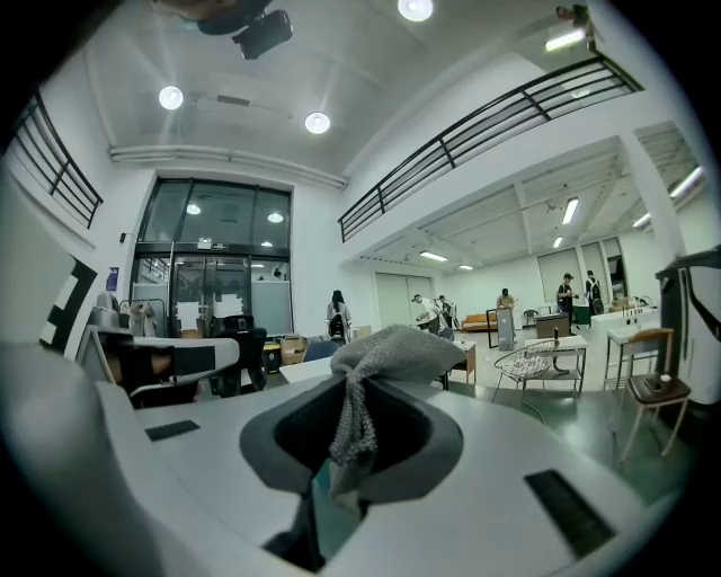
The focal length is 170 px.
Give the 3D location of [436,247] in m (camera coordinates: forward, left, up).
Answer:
(4.119, -2.084, 1.163)

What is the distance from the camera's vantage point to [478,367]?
2.75m

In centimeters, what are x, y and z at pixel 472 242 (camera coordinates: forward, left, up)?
(397.4, -312.9, 132.5)

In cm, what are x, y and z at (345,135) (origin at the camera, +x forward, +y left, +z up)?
(316.2, 27.3, 368.8)

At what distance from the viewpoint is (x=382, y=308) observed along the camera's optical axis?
5052 mm

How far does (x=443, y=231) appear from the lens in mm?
3340

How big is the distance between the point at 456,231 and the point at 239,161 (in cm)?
526.9

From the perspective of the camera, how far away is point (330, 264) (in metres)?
4.23

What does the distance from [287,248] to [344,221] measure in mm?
1682

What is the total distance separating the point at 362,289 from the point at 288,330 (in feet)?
7.18

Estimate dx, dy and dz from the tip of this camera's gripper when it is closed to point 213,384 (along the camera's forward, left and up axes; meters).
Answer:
(1.168, 1.439, -0.887)

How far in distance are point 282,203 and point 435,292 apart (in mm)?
6061

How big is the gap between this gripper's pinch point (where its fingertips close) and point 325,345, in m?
1.72

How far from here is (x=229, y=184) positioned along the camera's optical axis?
3174mm

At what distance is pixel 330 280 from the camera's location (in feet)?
13.68

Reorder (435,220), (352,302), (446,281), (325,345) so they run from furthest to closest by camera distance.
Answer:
(446,281) → (352,302) → (435,220) → (325,345)

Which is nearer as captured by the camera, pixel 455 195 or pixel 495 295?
pixel 455 195

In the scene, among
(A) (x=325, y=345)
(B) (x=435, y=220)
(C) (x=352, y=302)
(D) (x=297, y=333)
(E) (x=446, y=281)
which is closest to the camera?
(A) (x=325, y=345)

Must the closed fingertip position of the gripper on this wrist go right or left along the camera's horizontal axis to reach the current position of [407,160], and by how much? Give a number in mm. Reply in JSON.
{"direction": "right", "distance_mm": 924}

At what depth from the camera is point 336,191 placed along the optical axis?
4.64 metres

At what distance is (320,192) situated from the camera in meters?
4.35

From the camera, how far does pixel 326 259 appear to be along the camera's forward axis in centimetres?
417.5

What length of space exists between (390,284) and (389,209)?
2723 mm

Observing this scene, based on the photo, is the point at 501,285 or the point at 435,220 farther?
the point at 501,285

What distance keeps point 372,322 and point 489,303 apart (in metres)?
4.41

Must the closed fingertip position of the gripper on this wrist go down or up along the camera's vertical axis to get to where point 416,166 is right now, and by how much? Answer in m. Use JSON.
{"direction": "up", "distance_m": 2.266}

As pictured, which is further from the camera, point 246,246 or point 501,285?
point 501,285
